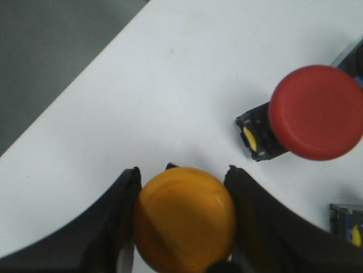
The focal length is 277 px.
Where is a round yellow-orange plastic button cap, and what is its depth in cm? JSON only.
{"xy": [184, 218], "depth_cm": 10.1}
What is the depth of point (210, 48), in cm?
19.4
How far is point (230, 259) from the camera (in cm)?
11.4
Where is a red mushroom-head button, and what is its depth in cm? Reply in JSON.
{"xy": [315, 111], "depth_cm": 11.1}
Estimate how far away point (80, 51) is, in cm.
99.3
